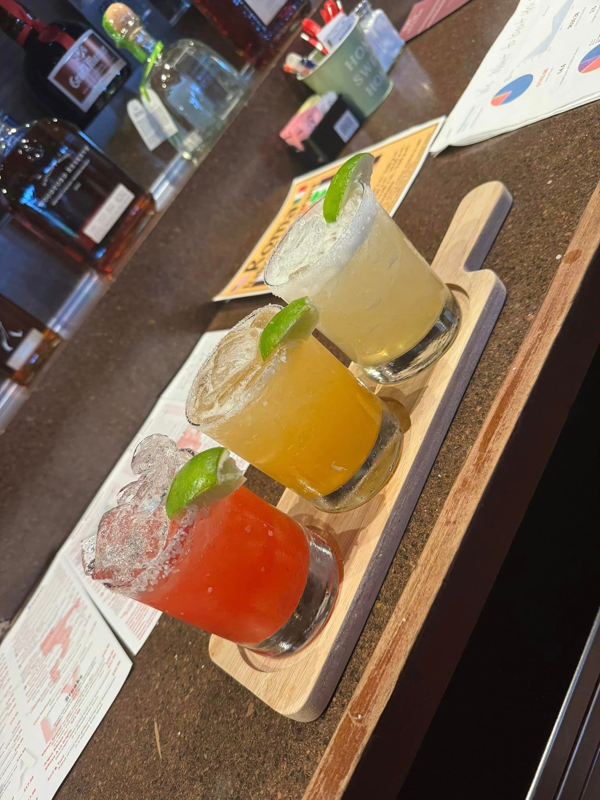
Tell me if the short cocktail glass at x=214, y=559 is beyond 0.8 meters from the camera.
no
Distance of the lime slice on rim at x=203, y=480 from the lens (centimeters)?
Close to 29.1 centimeters.
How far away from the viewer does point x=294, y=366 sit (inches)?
Roughly 12.8 inches from the viewpoint.
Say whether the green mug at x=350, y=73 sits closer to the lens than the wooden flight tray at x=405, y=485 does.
no
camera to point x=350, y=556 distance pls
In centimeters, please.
36.0 centimeters.
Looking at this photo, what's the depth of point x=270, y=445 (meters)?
Maybe 0.335 meters.
